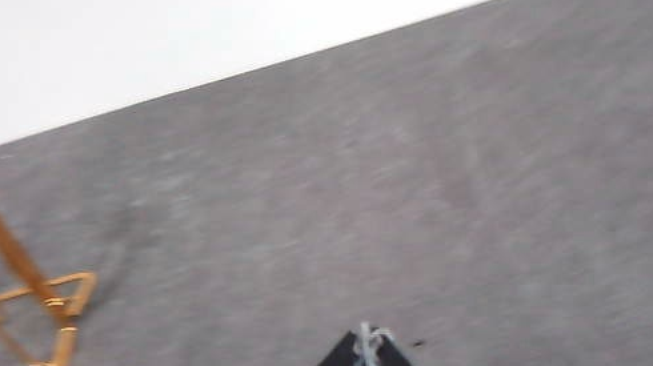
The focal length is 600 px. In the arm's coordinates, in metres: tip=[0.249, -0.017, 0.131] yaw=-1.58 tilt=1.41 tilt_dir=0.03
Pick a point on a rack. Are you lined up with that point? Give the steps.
Rack: at (7, 312)
Going straight down, the gripper lands: below the image
Offset right in the image ≈ -0.279 m
Offset up in the image ≈ 0.223 m
Image right, in the arm's axes = (cos(yaw), sin(yaw)) = (cos(-1.58), sin(-1.58)) = (-0.009, -1.000)
Image up, in the arm's axes = (-sin(yaw), cos(yaw)) = (1.000, -0.009)
Move = offset right * image right + offset up * image up = -0.279 * (-0.009, -1.000) + 0.223 * (1.000, -0.009) = (0.226, 0.277) m
Goal = tip + move = (0.249, -0.017) + (0.226, 0.277) = (0.475, 0.260) m
Length of the move = sqrt(0.226^2 + 0.277^2) = 0.357 m
Lined up (within 0.02 m)? 0.357 >= 0.02, so no
